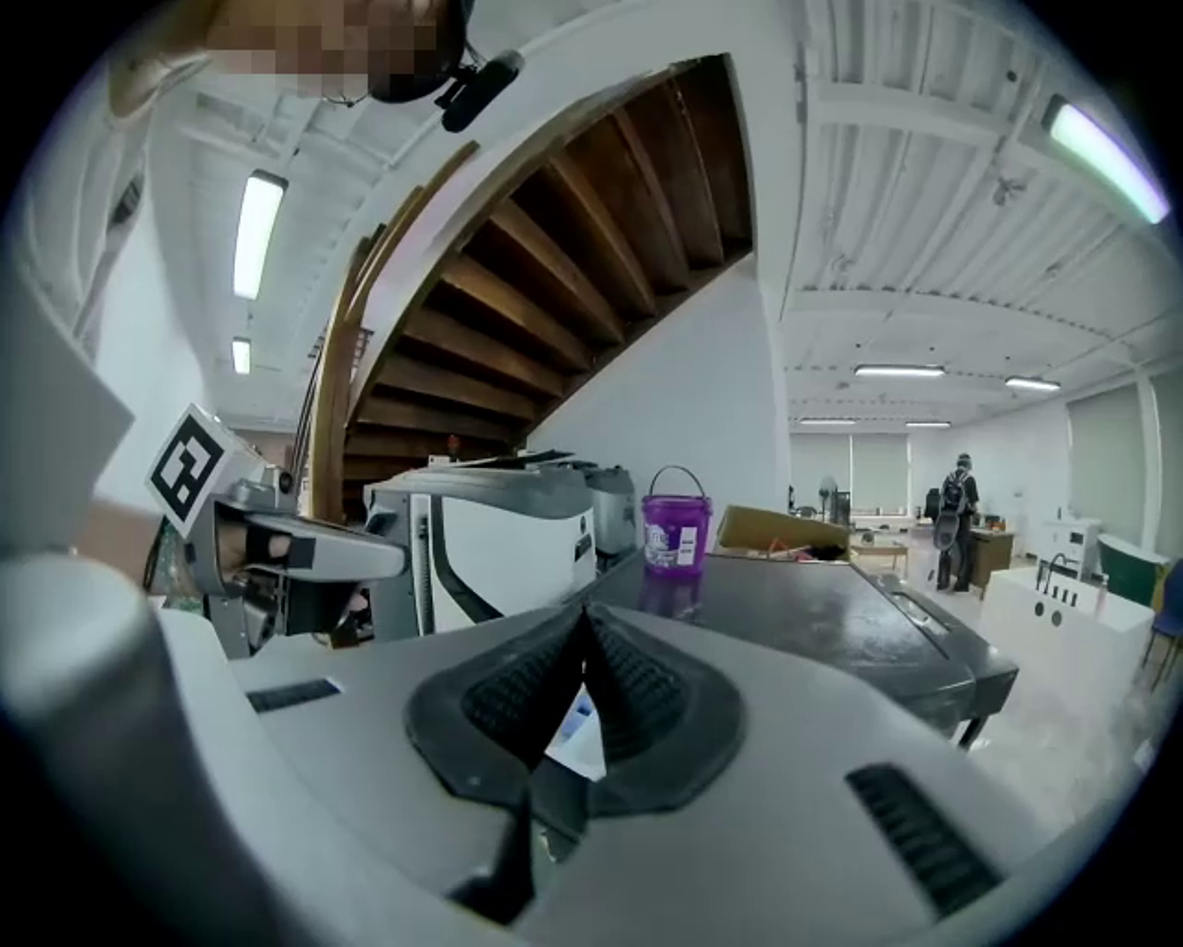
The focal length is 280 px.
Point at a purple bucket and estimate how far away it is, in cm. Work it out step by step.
Location: (675, 520)
Endpoints: (644, 521), (708, 521)
Size in the image = 708 - 644 = 64 px
Actual size ~ 14.3 cm
Distance = focal length * actual size / size in the image = 280 * 14.3 / 64 = 62.6 cm
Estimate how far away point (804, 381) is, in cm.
357.0
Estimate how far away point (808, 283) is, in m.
1.680
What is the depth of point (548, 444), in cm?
203.2
